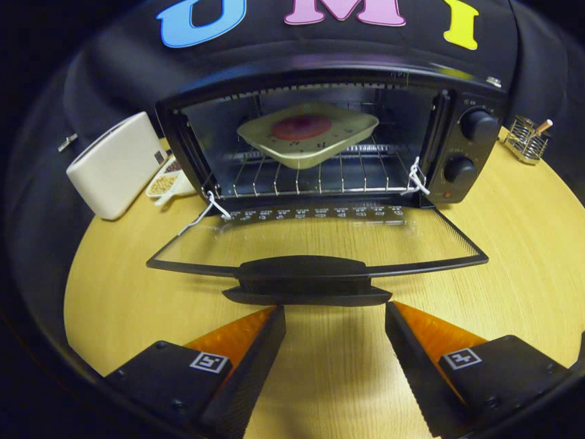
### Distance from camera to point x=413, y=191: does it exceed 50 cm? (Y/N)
N

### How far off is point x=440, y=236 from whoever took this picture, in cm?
23.2 cm

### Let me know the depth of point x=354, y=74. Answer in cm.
12.7 cm

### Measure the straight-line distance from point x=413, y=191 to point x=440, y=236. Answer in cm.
7.4 cm

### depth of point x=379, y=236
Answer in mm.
251 mm

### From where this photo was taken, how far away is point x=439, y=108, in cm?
14.1 cm

